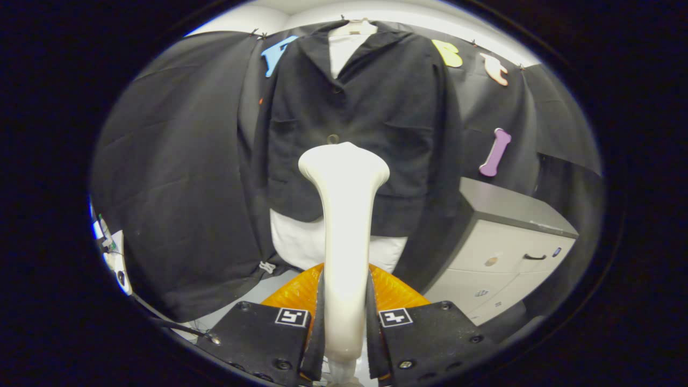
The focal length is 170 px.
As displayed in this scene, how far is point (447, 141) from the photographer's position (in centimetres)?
27.7

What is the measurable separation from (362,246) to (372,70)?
35.6 centimetres

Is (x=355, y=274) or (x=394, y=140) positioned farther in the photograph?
(x=394, y=140)

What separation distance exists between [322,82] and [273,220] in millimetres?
361

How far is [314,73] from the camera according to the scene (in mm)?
262

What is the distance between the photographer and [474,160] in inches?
25.48

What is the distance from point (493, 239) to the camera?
23.4 cm

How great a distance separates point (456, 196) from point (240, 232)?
1.146 m

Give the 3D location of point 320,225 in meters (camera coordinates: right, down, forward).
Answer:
(-0.058, 0.067, 0.341)

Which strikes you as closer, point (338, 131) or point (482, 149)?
point (338, 131)

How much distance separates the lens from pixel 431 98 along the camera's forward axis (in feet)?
0.838

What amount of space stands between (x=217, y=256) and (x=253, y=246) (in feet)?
1.038

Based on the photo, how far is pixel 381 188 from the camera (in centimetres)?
30.2

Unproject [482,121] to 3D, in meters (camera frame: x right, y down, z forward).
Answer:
(0.637, -0.407, 0.552)

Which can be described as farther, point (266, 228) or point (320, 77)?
point (266, 228)

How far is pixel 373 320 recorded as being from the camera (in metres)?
0.064

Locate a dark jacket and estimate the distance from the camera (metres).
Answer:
(376, 107), 0.273 metres

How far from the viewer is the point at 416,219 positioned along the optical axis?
1.005 ft

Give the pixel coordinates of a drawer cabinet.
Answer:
[505,252]
